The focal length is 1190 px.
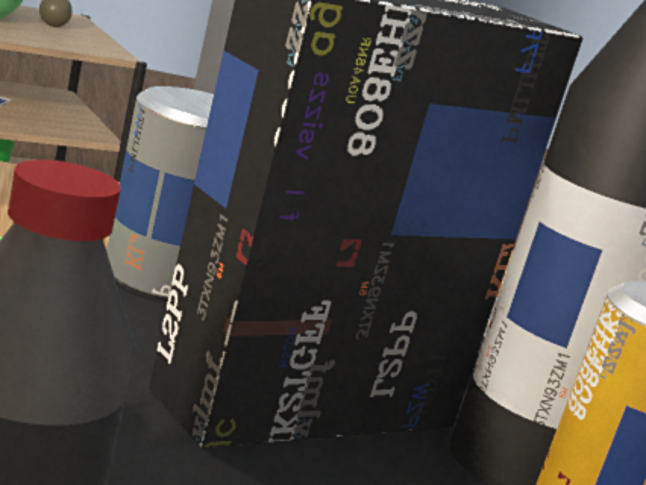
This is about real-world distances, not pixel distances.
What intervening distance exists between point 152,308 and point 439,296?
0.587 feet

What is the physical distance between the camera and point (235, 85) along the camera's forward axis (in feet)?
1.693

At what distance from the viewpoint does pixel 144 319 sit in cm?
65.5

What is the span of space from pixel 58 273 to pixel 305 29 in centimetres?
18.7

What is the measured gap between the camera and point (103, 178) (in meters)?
0.343

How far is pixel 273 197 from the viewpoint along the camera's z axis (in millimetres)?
500

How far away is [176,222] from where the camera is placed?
66.7 cm

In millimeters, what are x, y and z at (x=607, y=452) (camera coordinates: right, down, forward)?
(107, 79, 450)

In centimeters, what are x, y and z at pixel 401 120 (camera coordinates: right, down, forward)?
(3.3, -5.2, 52.2)

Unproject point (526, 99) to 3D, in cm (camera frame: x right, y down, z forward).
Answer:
(9.3, -6.5, 55.8)

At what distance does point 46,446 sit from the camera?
332mm

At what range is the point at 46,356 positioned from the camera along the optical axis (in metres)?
0.325

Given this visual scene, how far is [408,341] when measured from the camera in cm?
58.0

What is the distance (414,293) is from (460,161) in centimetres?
6.6

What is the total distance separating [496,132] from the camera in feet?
1.824

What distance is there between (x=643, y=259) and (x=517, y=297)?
0.196 feet
